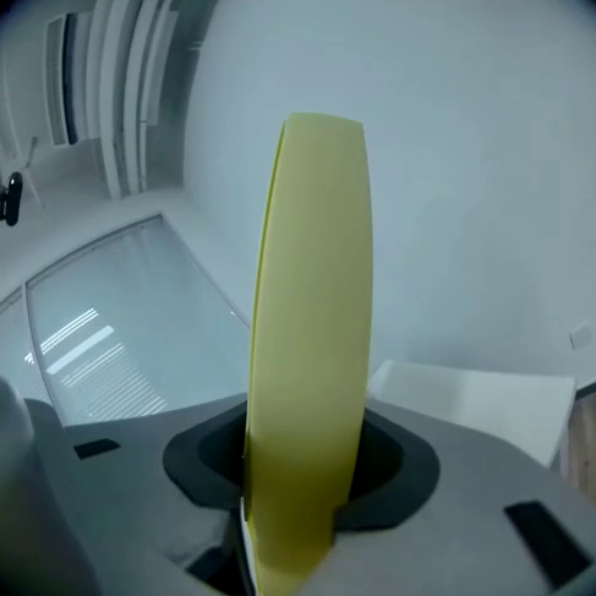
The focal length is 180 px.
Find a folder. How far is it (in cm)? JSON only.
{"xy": [310, 313], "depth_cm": 7.3}
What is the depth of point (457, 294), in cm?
55.0
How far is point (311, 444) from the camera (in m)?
0.067
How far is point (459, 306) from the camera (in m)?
0.560
